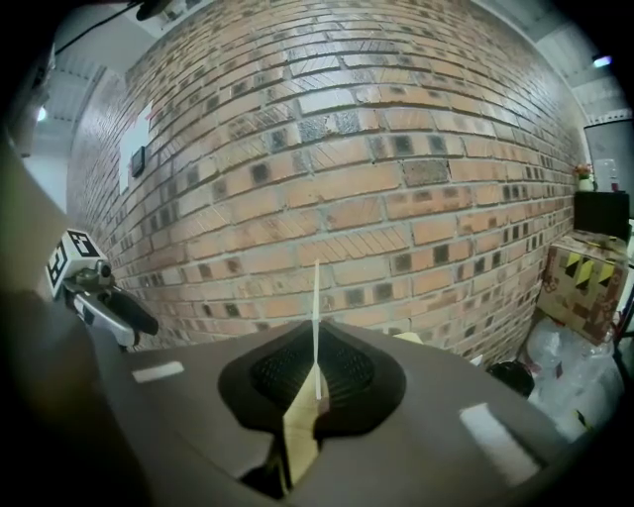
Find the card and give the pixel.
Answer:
[315,298]

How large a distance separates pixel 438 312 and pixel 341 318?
262 millimetres

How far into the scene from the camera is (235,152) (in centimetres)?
27.1

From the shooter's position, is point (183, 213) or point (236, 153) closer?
point (236, 153)

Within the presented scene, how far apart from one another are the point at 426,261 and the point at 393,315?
0.148 metres

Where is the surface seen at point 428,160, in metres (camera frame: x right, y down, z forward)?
(0.230, -0.182, 0.243)

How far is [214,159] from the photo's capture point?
27.7 cm

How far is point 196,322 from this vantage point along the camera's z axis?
15.54 inches

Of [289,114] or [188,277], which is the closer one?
[289,114]

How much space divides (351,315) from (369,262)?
13.4 cm

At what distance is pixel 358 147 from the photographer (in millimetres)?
253

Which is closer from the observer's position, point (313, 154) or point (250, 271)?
point (313, 154)

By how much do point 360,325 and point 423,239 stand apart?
247 millimetres

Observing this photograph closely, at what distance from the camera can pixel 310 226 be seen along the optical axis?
0.968 ft

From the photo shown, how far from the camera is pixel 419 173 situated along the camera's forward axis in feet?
0.825

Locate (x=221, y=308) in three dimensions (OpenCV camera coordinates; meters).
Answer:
(-0.272, 0.170, 0.365)

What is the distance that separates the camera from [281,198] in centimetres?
28.8

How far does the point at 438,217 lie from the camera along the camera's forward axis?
0.266 meters
